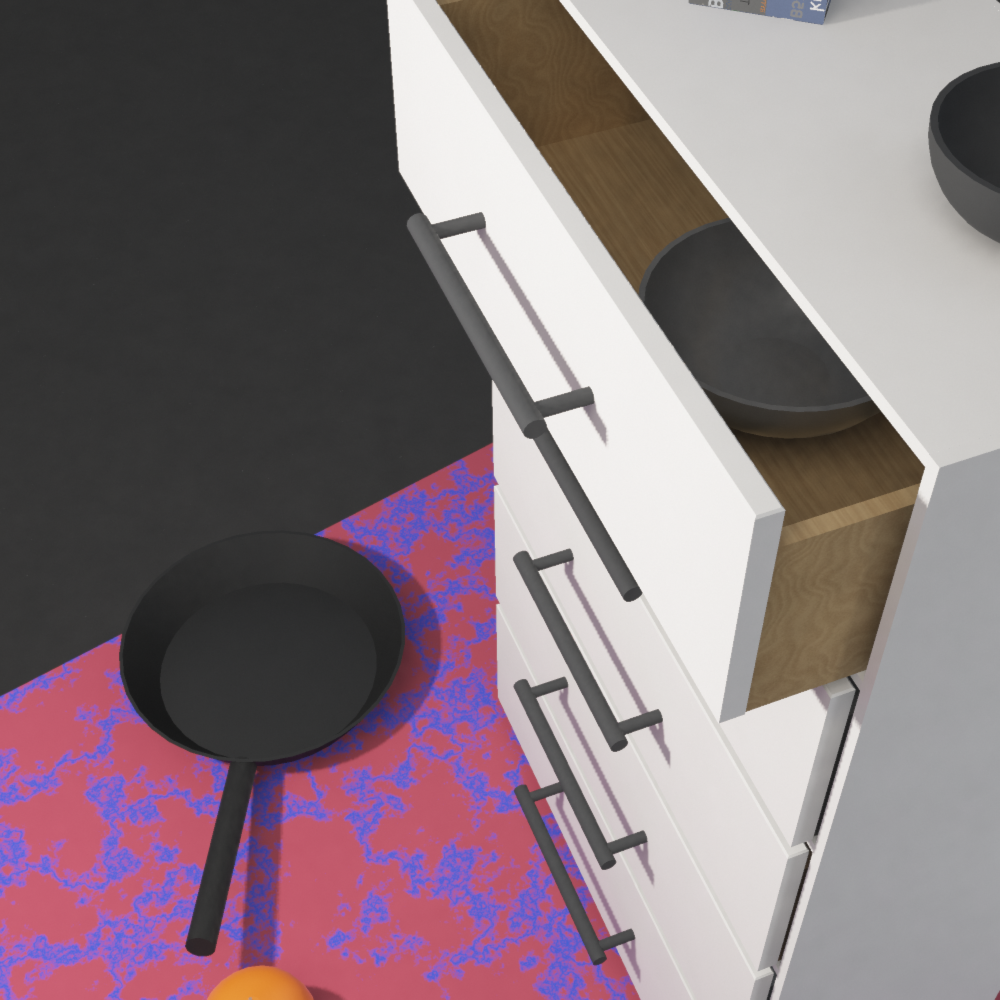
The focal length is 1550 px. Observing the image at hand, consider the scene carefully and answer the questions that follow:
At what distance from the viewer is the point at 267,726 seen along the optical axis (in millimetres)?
1295

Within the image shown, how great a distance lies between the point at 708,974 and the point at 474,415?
1.560m

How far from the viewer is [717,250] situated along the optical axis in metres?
0.772

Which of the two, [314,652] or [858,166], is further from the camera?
[314,652]

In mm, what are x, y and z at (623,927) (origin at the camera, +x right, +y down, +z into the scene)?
(89, 309, 1118)

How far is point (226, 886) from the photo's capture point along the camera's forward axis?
113.7 cm

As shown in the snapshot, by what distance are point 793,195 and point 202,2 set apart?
285.9 cm

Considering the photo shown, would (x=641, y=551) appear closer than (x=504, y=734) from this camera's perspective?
Yes

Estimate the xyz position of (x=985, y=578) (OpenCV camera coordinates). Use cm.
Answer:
(19.0, 3.1, 60.7)

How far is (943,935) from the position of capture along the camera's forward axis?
89.6 cm

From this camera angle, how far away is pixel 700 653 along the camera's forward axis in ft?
2.058

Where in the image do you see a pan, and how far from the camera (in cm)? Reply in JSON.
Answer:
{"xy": [258, 668], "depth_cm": 133.4}

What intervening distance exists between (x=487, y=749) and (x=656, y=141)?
578 millimetres

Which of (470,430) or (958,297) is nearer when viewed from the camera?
(958,297)

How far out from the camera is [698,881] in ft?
2.983

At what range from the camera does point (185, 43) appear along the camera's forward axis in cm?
314.1

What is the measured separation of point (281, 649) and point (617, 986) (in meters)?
0.412

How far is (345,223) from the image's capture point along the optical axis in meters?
2.756
